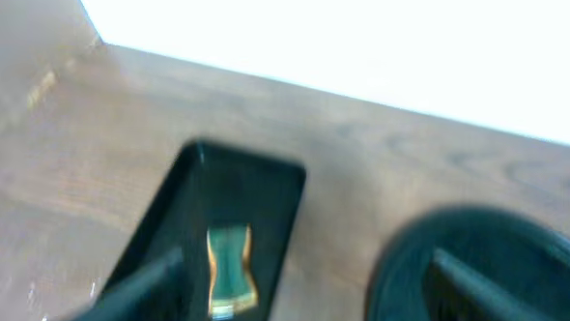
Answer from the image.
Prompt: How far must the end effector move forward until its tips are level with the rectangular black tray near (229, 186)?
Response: 33.1 centimeters in the pointing direction.

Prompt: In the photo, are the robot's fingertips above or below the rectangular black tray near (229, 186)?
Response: In the photo, the robot's fingertips are below the rectangular black tray near (229, 186).

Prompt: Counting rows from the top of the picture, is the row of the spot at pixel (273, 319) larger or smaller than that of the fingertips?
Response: The row number is larger for the spot at pixel (273, 319).

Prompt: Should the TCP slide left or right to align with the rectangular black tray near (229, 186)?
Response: It's left for the rectangular black tray near (229, 186).

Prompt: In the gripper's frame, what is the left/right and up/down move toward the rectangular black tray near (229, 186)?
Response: The gripper should go 11.7 centimeters to the left and 17.1 centimeters down.

